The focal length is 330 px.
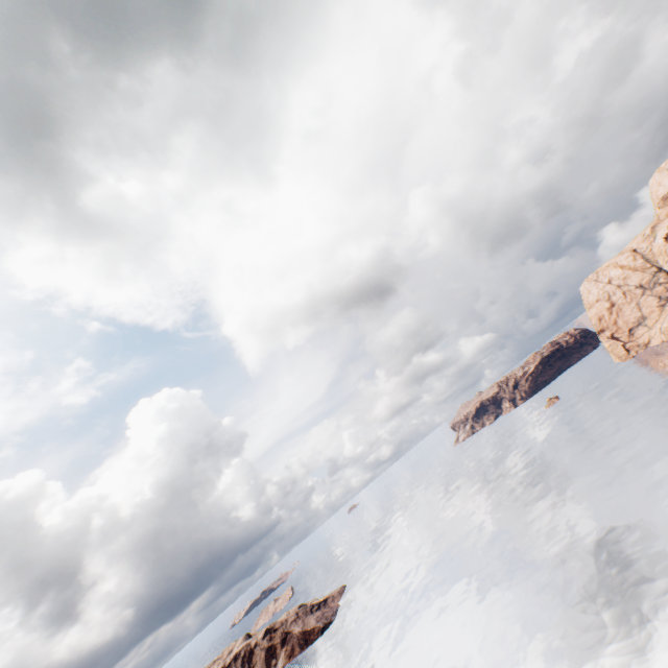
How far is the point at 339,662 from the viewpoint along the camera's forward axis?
71.6 metres

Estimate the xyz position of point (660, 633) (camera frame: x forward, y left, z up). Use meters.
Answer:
(31.02, -30.29, -27.77)

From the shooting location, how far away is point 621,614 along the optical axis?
35.3m

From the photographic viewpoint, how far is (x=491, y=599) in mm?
53062

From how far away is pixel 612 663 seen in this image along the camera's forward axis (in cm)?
3178

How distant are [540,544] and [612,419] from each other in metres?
41.2

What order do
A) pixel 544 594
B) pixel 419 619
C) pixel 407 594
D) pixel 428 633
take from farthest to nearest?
1. pixel 407 594
2. pixel 419 619
3. pixel 428 633
4. pixel 544 594

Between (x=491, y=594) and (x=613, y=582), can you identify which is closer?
(x=613, y=582)

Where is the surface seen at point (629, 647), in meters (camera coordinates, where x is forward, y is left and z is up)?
(31.86, -28.23, -29.92)

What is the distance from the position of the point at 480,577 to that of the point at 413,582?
82.0 ft

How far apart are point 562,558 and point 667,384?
5170 cm

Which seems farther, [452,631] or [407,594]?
[407,594]

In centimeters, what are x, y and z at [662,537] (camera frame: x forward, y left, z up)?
(4009, -3940, -2437)

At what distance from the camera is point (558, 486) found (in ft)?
226

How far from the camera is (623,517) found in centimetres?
4769

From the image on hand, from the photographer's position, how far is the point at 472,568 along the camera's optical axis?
65.8 meters

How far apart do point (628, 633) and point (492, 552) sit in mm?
34983

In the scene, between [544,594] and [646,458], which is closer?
[544,594]

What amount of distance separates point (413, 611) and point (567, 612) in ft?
122

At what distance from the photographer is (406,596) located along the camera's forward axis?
75.9m

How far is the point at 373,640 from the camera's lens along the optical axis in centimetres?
6931

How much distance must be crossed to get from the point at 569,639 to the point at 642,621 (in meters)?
8.12

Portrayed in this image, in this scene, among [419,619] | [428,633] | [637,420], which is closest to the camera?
[428,633]
